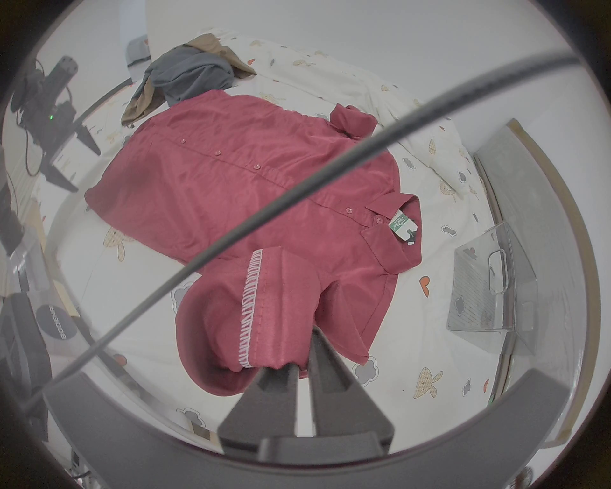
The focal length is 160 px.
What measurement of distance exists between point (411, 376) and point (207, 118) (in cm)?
68.6

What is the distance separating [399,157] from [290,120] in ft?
1.043

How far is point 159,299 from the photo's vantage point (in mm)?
176

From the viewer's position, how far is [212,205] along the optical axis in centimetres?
23.3

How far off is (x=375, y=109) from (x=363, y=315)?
59.2 centimetres

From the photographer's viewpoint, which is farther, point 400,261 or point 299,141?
point 299,141

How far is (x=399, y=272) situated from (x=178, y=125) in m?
0.575

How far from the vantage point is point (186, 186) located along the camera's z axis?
0.235 meters

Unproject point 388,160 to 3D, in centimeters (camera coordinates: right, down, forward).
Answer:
(20.7, -20.9, 35.5)

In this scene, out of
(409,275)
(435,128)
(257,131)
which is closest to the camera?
(409,275)

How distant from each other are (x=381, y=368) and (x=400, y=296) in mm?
122

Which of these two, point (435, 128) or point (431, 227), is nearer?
point (431, 227)

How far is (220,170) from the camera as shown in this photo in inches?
10.16

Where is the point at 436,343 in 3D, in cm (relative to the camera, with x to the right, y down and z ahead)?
(25.4, 18.9, 23.5)

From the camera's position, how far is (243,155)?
279mm

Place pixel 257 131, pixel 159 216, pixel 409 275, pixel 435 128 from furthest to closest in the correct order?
pixel 435 128 > pixel 257 131 > pixel 409 275 > pixel 159 216

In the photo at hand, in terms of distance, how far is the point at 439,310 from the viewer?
0.854 ft

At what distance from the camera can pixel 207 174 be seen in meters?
0.250

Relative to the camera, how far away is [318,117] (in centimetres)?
39.5

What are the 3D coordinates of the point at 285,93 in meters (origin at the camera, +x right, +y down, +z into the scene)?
(-0.065, -0.506, 0.426)

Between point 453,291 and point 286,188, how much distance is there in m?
0.418

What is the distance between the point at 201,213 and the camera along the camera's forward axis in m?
0.225

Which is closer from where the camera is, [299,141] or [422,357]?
[422,357]
